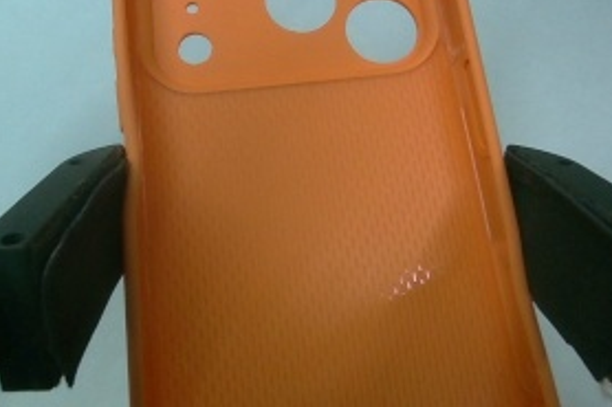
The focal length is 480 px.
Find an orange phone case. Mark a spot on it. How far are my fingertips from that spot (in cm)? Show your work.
Where the fingertips would meet: pixel (310, 170), depth ≈ 11.2 cm
Orange phone case: pixel (326, 280), depth ≈ 8.5 cm
Forward = object depth - fingertip depth = 8.5 - 11.2 = -2.7 cm
Right of the fingertips ≈ 0.0 cm
Down from the fingertips ≈ 1.8 cm
Total distance = sqrt(forward^2 + right^2 + down^2) = sqrt((-2.7)^2 + 0.0^2 + 1.8^2) = 3.2 cm
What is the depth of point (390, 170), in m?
0.089
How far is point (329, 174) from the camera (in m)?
0.089
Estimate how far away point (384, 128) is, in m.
0.091
